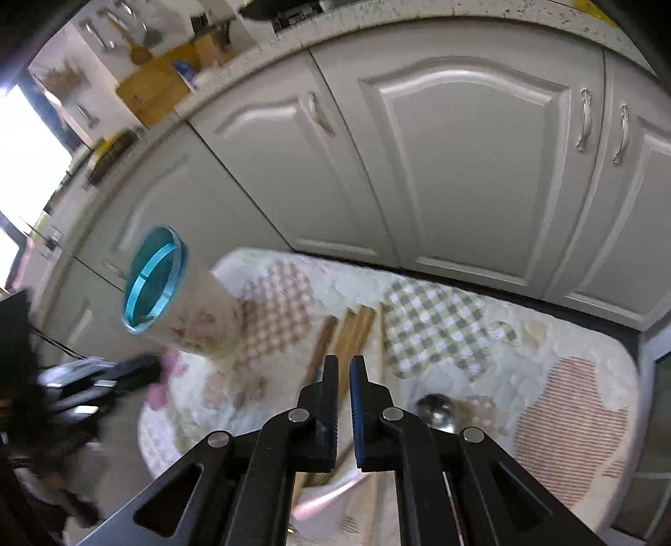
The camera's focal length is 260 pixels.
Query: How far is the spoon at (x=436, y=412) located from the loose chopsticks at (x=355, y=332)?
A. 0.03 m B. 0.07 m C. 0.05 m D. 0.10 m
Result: D
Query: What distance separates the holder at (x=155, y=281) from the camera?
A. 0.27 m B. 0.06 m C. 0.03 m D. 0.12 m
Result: A
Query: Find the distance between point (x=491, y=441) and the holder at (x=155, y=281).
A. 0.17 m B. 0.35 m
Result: B
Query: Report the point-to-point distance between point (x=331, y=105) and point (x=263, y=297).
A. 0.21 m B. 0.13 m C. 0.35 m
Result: C
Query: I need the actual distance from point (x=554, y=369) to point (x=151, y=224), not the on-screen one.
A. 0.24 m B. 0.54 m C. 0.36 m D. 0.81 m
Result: D
